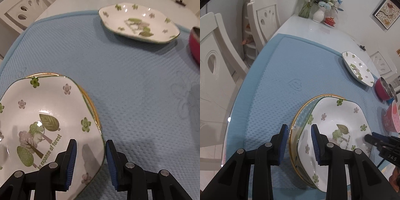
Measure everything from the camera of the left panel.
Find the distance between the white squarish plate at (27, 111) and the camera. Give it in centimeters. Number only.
13.7
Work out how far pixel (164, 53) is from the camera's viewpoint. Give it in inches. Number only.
7.8
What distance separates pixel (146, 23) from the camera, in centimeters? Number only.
22.9
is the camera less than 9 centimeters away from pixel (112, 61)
No
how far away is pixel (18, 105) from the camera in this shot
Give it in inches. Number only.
5.3
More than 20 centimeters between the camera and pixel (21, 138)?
No
